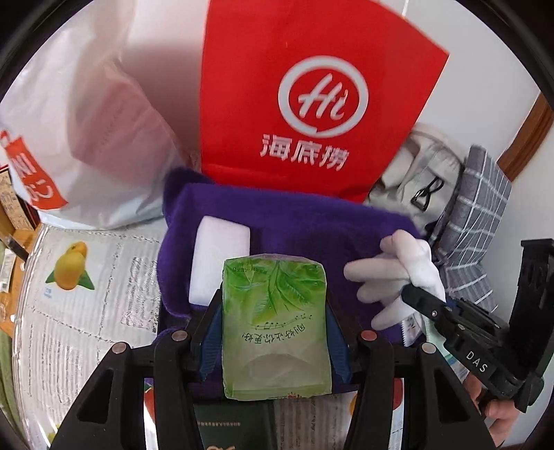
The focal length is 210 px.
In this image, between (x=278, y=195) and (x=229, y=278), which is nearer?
(x=229, y=278)

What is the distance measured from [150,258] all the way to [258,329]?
0.174m

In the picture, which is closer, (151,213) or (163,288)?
(163,288)

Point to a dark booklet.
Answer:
(235, 425)

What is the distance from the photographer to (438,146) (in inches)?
8.14

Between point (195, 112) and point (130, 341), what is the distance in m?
0.267

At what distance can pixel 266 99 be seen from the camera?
161 mm

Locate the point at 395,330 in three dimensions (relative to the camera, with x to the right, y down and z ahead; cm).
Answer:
(14.7, 10.8, 20.9)

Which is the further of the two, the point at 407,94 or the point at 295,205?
the point at 295,205

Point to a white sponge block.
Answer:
(221, 259)

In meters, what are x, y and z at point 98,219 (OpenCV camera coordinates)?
(-0.191, -0.022, 0.173)

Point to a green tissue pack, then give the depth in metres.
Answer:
(275, 321), 0.095 metres

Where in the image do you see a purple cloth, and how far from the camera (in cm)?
(311, 225), 27.0 cm

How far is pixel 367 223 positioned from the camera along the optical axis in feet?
0.937

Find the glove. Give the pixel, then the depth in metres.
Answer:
(398, 276), 0.149 metres

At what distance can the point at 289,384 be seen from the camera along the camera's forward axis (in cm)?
8.4

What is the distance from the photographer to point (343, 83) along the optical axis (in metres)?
0.144

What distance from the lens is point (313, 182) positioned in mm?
250

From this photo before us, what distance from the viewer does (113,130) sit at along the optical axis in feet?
0.387

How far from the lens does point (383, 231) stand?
28.9 centimetres

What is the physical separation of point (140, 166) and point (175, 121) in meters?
0.093

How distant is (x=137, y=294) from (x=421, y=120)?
0.501 metres

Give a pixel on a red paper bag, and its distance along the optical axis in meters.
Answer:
(311,104), 0.164 meters
